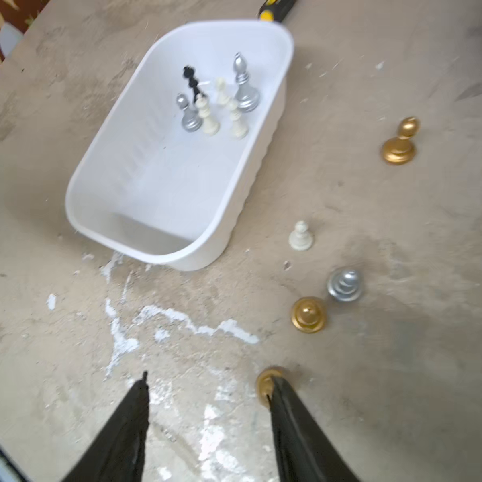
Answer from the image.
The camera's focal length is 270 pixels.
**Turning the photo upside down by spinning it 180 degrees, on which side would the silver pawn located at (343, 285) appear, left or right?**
Left

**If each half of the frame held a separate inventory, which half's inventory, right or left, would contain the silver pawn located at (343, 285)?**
Right

